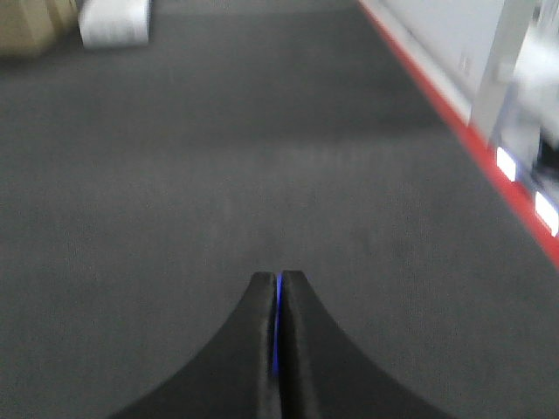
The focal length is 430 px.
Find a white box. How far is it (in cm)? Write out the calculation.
Pixel: (113, 22)
Opposite edges: (79, 24), (149, 24)
Span in the image = 149 - 79 = 70 px
Actual span ≈ 14.4 cm
Distance = focal length × actual span / span in the image = 430 × 14.4 / 70 = 88.5 cm
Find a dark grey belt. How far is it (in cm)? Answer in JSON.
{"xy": [263, 147], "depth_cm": 61.5}
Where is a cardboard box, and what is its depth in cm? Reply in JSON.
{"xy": [31, 25], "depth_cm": 86.9}
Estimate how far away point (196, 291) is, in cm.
42.3
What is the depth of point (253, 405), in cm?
6.6
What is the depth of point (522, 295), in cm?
41.3
